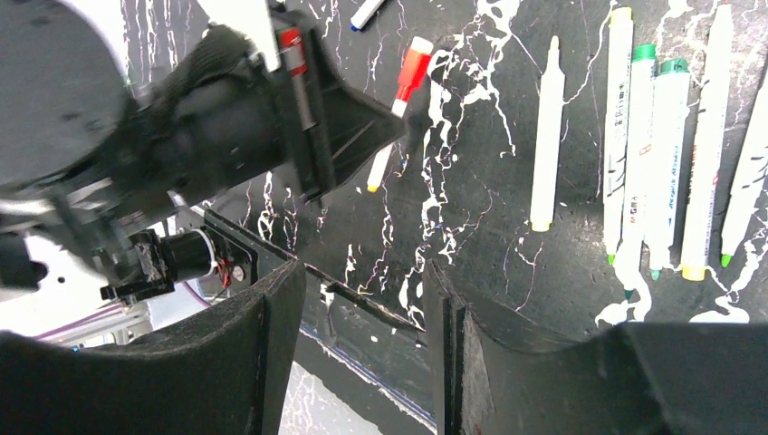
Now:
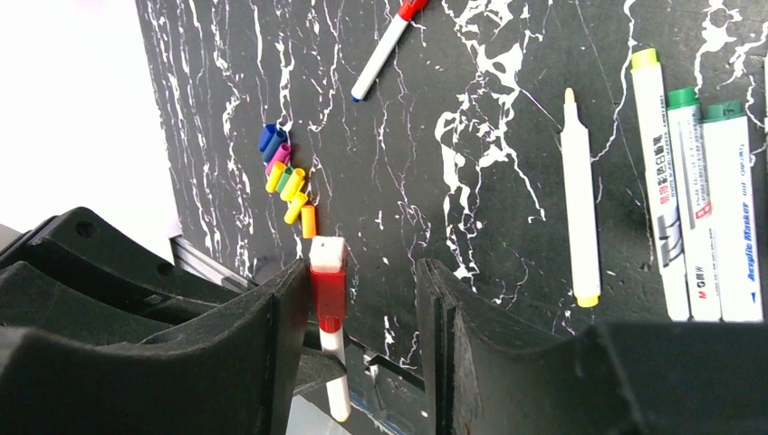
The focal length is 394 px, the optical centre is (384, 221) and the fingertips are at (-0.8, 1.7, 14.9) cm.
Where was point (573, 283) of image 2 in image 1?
[530, 213]
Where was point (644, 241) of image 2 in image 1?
[594, 178]
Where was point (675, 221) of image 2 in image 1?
[622, 157]
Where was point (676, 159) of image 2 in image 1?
[631, 104]
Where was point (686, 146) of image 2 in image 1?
[641, 94]
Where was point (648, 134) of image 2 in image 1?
[613, 82]
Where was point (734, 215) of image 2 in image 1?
[667, 154]
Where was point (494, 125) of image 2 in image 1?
[483, 65]
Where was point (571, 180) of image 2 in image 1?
[543, 119]
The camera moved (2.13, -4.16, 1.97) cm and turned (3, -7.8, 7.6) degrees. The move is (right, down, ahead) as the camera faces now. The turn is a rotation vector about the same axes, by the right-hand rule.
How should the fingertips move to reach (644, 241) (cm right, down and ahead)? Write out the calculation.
In image 1: (594, 178)
Lens distortion: small
Without the rotation = (594, 178) rotated by (-3, 7.8, -7.6) degrees = (660, 163)
Parallax in y = 163 − 241 = -78 px
Pixels from centre = 163 − 221 = -58 px
Depth = (focal length × move down − pixels from centre × move ahead) / parallax = (394 × (-4.16) − (-58) × 1.97) / (-78) = (-1639.04 − (-114.26)) / (-78) = -1524.78 / (-78) = 19.5 cm
Right of the camera ≈ 13.0 cm
Down from the camera ≈ 1.0 cm
Offset = (right, down, depth) − fingertips = (13.0, 1.0, 19.5) − (-0.8, 1.7, 14.9) = (13.8, -0.7, 4.6) cm
Would the fingertips close on that exact spot? no
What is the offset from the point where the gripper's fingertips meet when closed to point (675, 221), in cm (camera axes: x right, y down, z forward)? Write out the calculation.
In image 1: (622, 157)
Lens distortion: small
Without the rotation = (622, 157) rotated by (-3, 7.8, -7.6) degrees = (689, 136)
Parallax in y = 136 − 221 = -85 px
Pixels from centre = 136 − 221 = -85 px
Depth = (focal length × move down − pixels from centre × move ahead) / parallax = (394 × (-4.16) − (-85) × 1.97) / (-85) = (-1639.04 − (-167.45)) / (-85) = -1471.59 / (-85) = 17.3 cm
Right of the camera = (x − centre x) × depth / focal length = (675 − 384) × 17.3 / 394 = 12.8 cm
Down from the camera = (y − centre y) × depth / focal length = (221 − 221) × 17.3 / 394 = 0.0 cm
Offset = (right, down, depth) − fingertips = (12.8, 0.0, 17.3) − (-0.8, 1.7, 14.9) = (13.6, -1.7, 2.4) cm
Would the fingertips close on that exact spot? no
